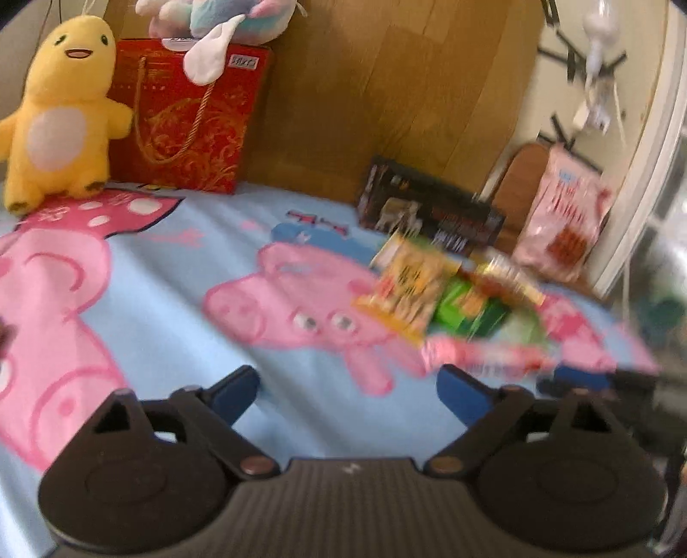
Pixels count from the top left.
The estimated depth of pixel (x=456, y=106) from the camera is 0.422 m.
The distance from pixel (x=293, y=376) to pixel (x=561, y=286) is 0.514 m.
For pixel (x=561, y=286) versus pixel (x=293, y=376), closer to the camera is pixel (x=293, y=376).
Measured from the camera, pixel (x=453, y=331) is 0.247 m away.
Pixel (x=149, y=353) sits 0.145 m from the camera.
